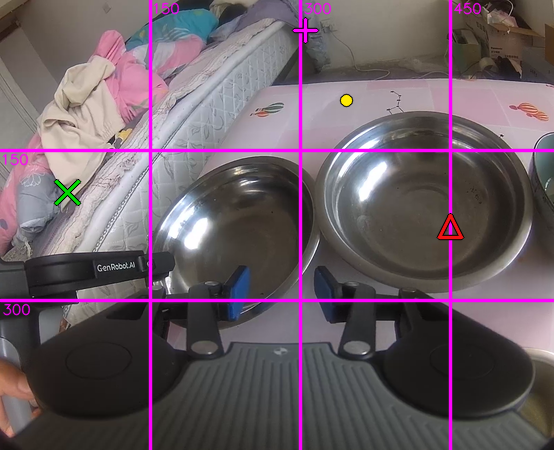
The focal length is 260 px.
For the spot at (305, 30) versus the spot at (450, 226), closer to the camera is the spot at (450, 226).
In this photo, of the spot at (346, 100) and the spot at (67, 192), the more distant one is the spot at (67, 192).
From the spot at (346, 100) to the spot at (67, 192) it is 0.66 metres.
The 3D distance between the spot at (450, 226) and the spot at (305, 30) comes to 1.29 metres.
